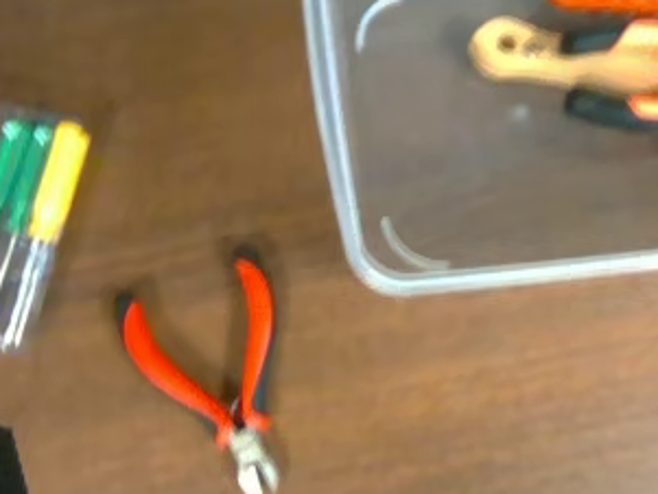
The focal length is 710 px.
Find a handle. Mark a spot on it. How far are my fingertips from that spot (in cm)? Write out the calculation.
Where the fingertips would meet: at (355, 461), depth ≈ 9.5 cm
Handle: at (71, 138), depth ≈ 33.2 cm
Ahead = object depth − fingertip depth = 33.2 − 9.5 = 23.7 cm
Right of the fingertips ≈ -13.6 cm
Down from the fingertips ≈ -6.7 cm
Total distance = √(ahead² + right² + down²) = √(23.7² + (-13.6)² + (-6.7)²) = 28.1 cm
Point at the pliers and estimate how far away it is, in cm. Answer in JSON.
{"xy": [237, 418], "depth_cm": 31.3}
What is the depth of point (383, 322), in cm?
33.0
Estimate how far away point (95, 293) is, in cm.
33.2
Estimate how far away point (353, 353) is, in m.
0.326
